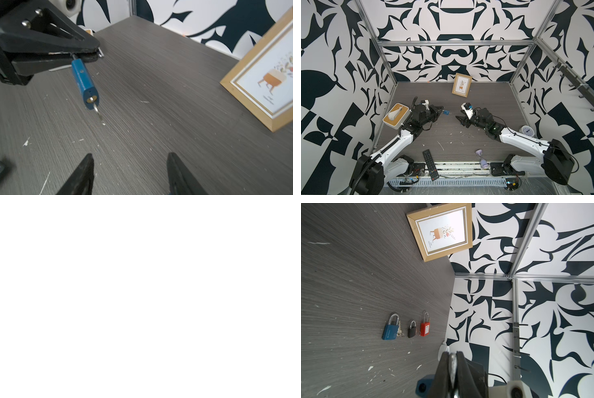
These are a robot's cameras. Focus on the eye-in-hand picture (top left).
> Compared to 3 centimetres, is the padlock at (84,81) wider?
no
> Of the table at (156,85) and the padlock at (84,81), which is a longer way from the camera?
the table
